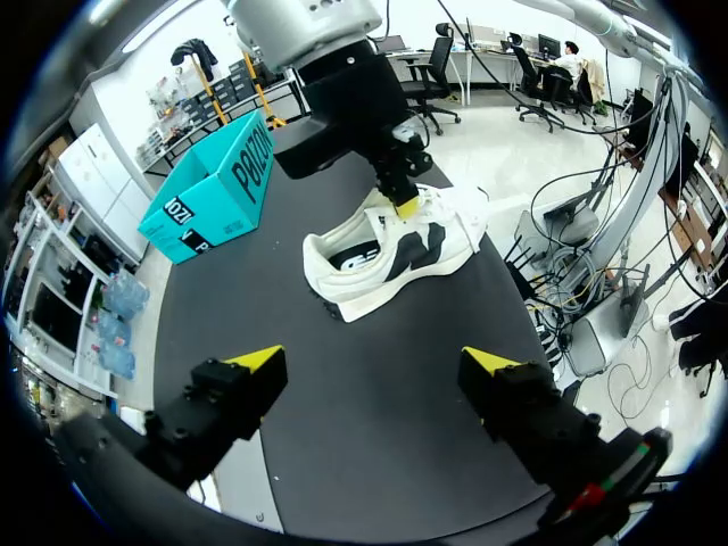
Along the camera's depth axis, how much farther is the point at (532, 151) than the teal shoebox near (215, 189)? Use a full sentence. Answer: Compared with the teal shoebox near (215, 189), the point at (532, 151) is farther from the lens by 1258 millimeters.
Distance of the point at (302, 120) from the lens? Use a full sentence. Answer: The point at (302, 120) has a depth from the camera of 809 millimeters.
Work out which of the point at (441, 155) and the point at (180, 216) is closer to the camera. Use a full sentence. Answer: Looking at the point at (441, 155) and the point at (180, 216), the camera sits closer to the point at (180, 216).
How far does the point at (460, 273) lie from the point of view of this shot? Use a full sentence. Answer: The distance between the lens and the point at (460, 273) is 326 millimeters.
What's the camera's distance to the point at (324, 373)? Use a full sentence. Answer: The point at (324, 373) lies at roughly 285 millimeters from the camera.
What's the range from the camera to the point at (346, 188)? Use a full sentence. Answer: As far as I can tell, the point at (346, 188) is 477 millimeters from the camera.
